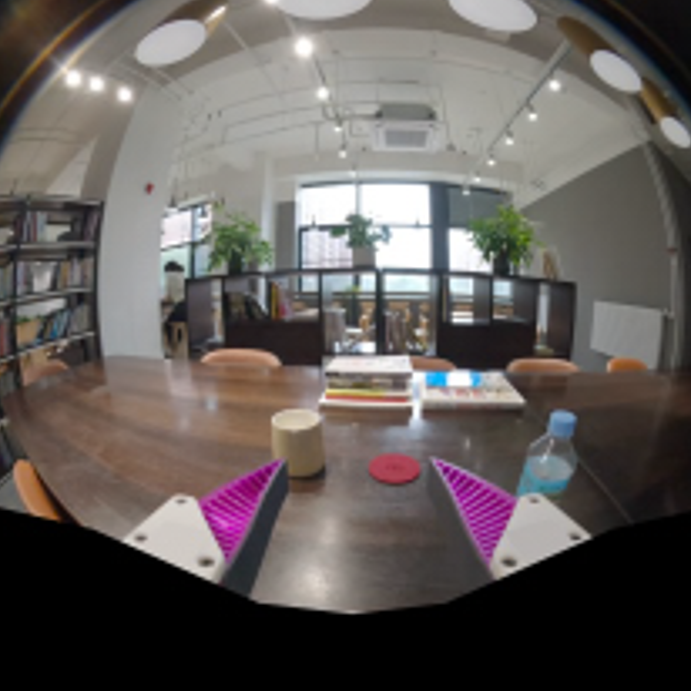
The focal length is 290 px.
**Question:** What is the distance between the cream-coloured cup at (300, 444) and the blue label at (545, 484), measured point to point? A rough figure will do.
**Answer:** About 346 mm

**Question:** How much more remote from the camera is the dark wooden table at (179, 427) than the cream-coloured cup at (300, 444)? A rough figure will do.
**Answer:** About 155 mm

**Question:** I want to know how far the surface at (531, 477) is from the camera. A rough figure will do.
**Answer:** About 250 mm

